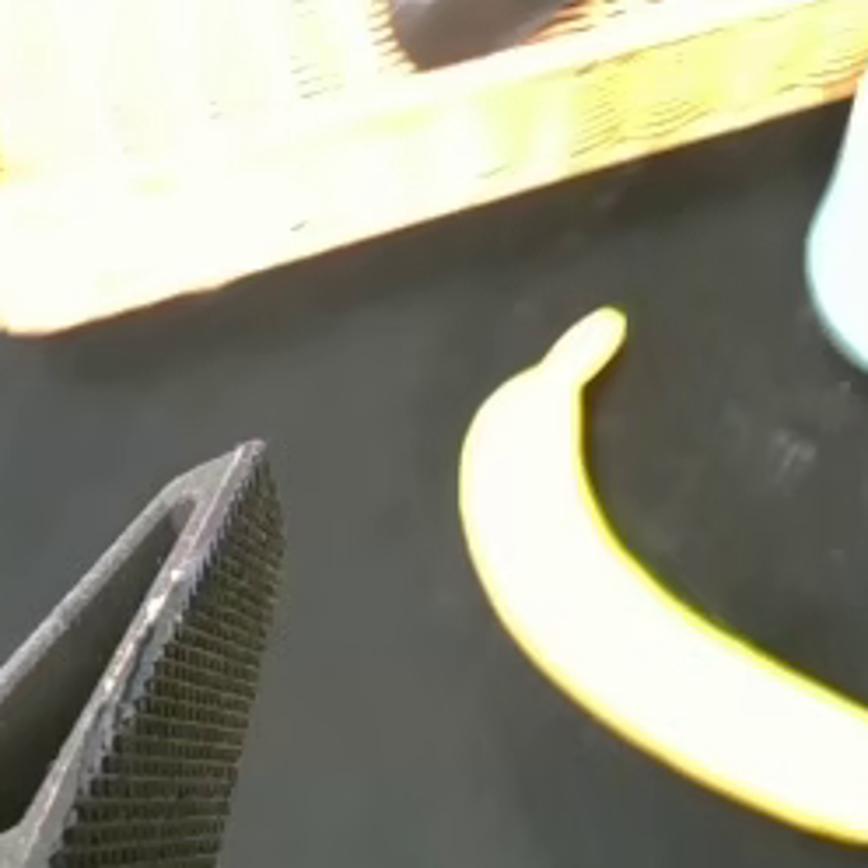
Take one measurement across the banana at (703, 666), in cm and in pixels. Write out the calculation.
Actual span ≈ 16.0 cm
Edge pixels: (504, 386), (824, 837)
Span in the image = √((824 − 504)² + (837 − 386)²) = 553 px
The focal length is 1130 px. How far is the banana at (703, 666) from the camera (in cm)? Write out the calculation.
Depth = focal length × actual span ÷ span in the image = 1130 × 16.0 ÷ 553 = 32.7 cm
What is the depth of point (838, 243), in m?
0.326
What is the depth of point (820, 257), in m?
0.344
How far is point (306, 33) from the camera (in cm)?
38.5
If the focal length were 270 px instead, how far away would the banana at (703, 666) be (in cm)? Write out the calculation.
Depth = focal length × actual span ÷ span in the image = 270 × 16.0 ÷ 553 = 7.8 cm
